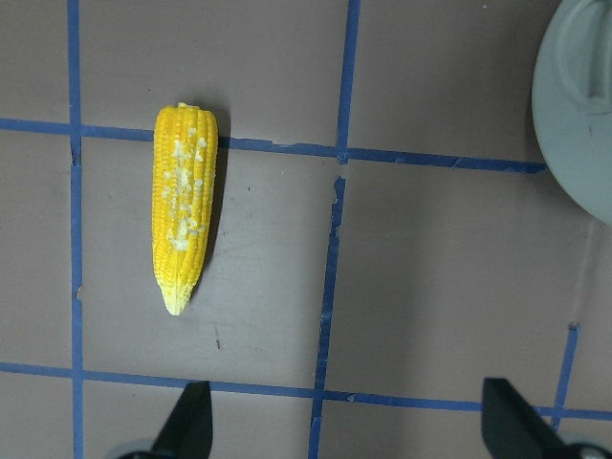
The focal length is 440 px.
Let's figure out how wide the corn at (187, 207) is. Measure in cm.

approximately 5 centimetres

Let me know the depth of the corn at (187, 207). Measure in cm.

approximately 36 centimetres

